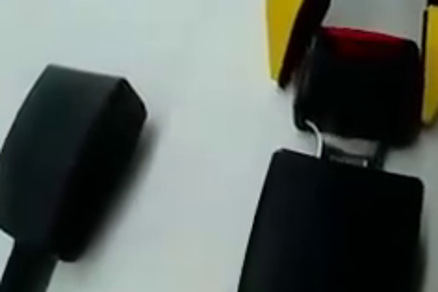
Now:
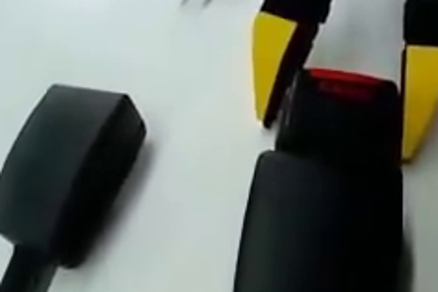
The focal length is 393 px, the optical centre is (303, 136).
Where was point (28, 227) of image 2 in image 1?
[26, 221]
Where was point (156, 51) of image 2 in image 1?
[162, 17]
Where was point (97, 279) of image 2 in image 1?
[98, 273]
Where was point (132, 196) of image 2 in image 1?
[134, 181]
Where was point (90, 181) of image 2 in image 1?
[87, 171]
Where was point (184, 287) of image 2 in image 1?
[186, 282]
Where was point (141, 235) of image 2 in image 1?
[143, 225]
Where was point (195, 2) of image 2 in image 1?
out of view
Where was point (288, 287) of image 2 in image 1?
out of view
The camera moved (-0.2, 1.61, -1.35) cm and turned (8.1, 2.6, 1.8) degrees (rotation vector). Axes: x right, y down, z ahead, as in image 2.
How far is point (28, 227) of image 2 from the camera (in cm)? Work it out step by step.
Match in image 1: (26, 221)
Lens distortion: too large to triangulate
Depth: about 12.1 cm
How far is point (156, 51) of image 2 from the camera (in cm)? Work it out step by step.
Match in image 1: (162, 17)
Lens distortion: too large to triangulate
Depth: about 22.1 cm
